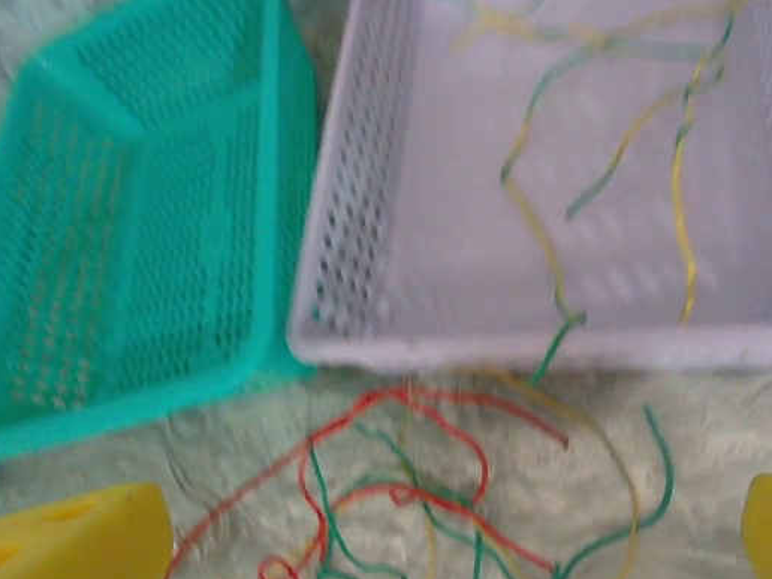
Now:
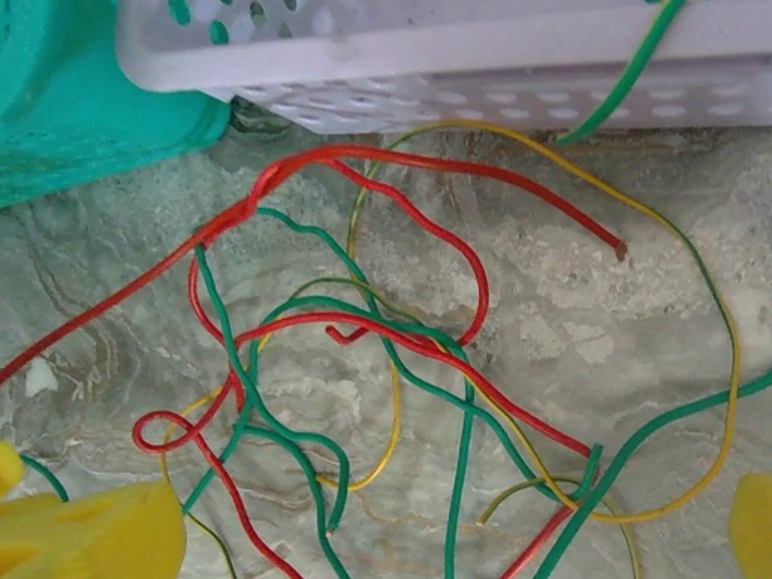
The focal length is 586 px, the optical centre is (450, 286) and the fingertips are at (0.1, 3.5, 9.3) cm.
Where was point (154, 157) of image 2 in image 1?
[268, 387]
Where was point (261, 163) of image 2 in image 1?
[340, 391]
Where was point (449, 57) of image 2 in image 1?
[464, 352]
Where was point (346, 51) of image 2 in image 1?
[414, 348]
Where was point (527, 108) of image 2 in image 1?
[505, 362]
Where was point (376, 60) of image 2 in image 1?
[429, 352]
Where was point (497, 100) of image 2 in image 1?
[488, 360]
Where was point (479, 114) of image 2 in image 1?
[478, 365]
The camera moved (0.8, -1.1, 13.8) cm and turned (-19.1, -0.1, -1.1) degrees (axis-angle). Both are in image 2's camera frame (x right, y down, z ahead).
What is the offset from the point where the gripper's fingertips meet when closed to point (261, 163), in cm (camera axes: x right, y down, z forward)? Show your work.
Same point in image 1: (340, 391)
Lens distortion: small
Corrected for the turn = (340, 391) rotated by (19.1, 0.1, 1.1) degrees = (341, 192)
Shift in x = 341 − 261 = 80 px
Pixels from centre = 341 − 450 = -109 px
Depth = (focal length × move right − pixels from centre × move ahead) ÷ shift = (586 × 0.8 − (-109) × 13.8) ÷ 80 = (468.8 − (-1504.2)) ÷ 80 = 1973 ÷ 80 = 24.7 cm
Right of the camera = (x − centre x) × depth ÷ focal length = (261 − 450) × 24.7 ÷ 586 = -8.0 cm
Down from the camera = (y − centre y) × depth ÷ focal length = (163 − 286) × 24.7 ÷ 586 = -5.2 cm
Offset = (right, down, depth) − fingertips = (-8.0, -5.2, 24.7) − (0.1, 3.5, 9.3) = (-8.1, -8.7, 15.4) cm
Is that point where the fingertips would close? no
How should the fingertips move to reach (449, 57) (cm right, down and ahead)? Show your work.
Same point in image 1: (464, 352)
Lens distortion: small
Corrected for the turn = (464, 352) rotated by (19.1, 0.1, 1.1) degrees = (466, 155)
Shift in y = 155 − 57 = 98 px
Pixels from centre = 155 − 286 = -131 px
Depth = (focal length × move down − pixels from centre × move ahead) ÷ shift = (586 × (-1.1) − (-131) × 13.8) ÷ 98 = (-644.6 − (-1807.8)) ÷ 98 = 1163.2 ÷ 98 = 11.9 cm
Right of the camera = (x − centre x) × depth ÷ focal length = (449 − 450) × 11.9 ÷ 586 = 0.0 cm
Down from the camera = (y − centre y) × depth ÷ focal length = (57 − 286) × 11.9 ÷ 586 = -4.7 cm
Offset = (right, down, depth) − fingertips = (0.0, -4.7, 11.9) − (0.1, 3.5, 9.3) = (-0.1, -8.2, 2.6) cm
Is that point where the fingertips would close? no
